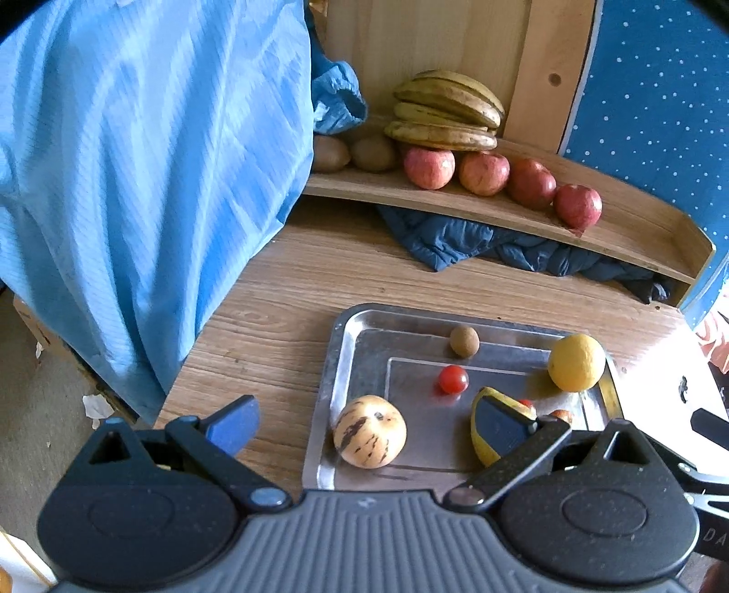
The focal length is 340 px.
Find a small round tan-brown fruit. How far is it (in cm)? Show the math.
Pixel: (464, 338)
Edge pixels: (464, 325), (464, 357)
Apparent span = 357 − 325 = 32 px
Real span ≈ 3.0 cm
Distance from the camera = focal length × real span / apparent span = 340 × 3.0 / 32 = 31.9 cm
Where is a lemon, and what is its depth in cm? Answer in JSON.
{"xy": [575, 365], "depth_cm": 26.3}
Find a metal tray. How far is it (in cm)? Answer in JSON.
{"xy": [386, 351], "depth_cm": 30.3}
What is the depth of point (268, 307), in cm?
32.6
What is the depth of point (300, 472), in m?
0.221
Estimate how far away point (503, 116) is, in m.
0.377
